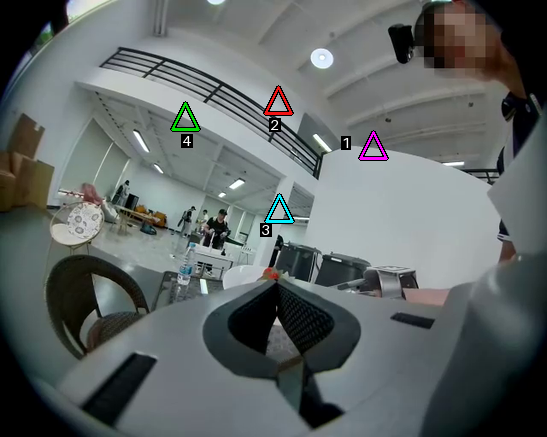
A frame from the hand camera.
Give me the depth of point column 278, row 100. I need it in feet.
8.5 feet or so.
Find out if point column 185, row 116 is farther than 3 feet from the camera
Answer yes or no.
Yes
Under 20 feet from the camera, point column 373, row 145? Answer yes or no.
Yes
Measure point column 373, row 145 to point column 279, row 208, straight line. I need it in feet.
The distance is about 15.0 feet.
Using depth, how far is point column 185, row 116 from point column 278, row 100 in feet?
It's about 7.7 feet.
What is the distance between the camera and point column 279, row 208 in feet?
Its depth is about 8.0 feet.
